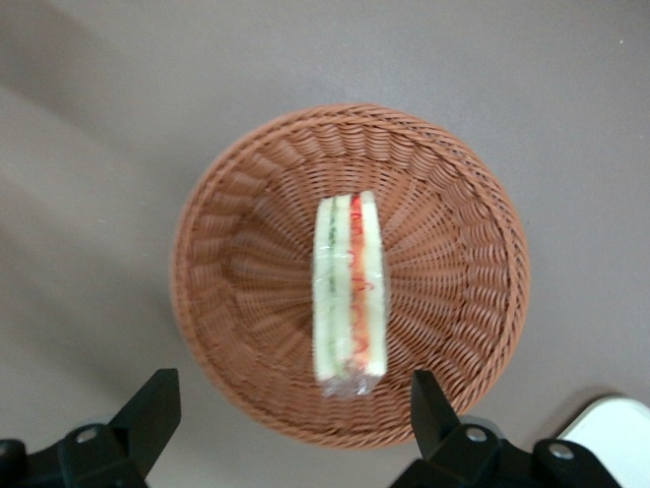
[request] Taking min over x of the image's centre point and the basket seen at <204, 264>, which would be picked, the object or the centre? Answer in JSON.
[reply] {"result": "the object"}
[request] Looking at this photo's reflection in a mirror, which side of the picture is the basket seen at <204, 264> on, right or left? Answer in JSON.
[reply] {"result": "right"}
